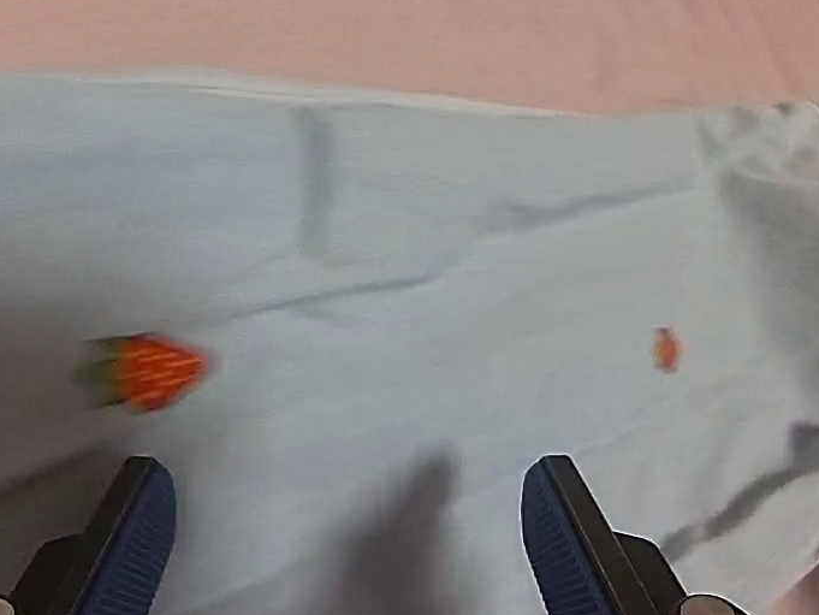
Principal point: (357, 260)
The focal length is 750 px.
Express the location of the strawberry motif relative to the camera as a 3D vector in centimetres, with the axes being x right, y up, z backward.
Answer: (-4.2, -1.8, -14.1)
